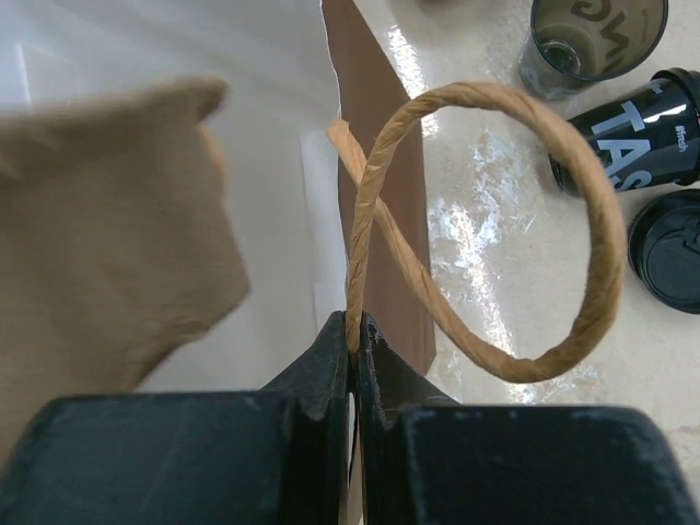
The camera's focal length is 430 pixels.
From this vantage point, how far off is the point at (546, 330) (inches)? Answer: Along the camera's viewing axis, the point at (546, 330) is 16 inches out.
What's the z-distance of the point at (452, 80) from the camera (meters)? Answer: From the viewpoint of this photo, the point at (452, 80) is 0.39 meters away.
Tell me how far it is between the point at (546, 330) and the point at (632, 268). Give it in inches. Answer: Between the point at (546, 330) and the point at (632, 268), the distance is 4 inches.
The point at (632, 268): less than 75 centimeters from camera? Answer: Yes.
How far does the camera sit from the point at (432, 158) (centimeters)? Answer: The camera is separated from the point at (432, 158) by 40 centimeters.
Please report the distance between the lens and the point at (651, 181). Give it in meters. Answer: From where the picture was taken, the point at (651, 181) is about 0.32 meters away.
